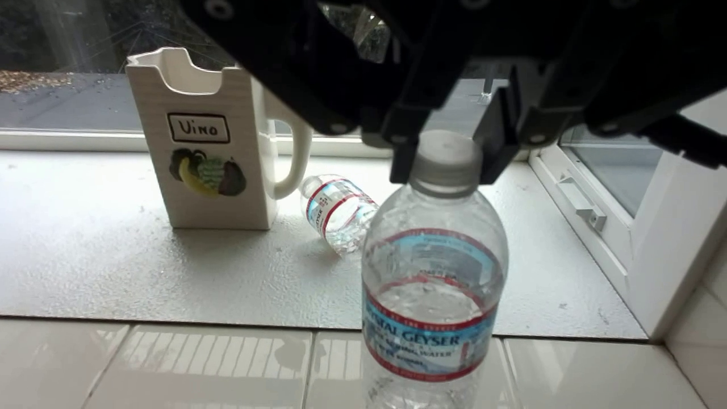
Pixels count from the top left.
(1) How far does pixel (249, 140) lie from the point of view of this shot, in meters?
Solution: 0.407 meters
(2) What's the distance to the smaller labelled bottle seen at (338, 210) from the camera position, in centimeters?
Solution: 41.6 centimeters
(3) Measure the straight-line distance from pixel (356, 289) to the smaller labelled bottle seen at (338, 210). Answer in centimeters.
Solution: 8.0 centimeters
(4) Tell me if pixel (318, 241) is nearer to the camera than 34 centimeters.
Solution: No
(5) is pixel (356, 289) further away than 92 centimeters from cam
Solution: No
